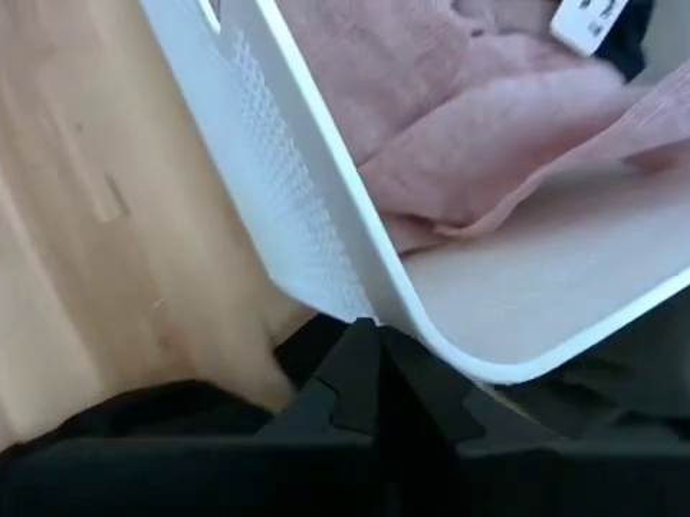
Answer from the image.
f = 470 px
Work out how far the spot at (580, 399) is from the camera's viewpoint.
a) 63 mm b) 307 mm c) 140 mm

b

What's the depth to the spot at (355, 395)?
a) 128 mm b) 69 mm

b

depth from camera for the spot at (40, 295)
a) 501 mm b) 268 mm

b

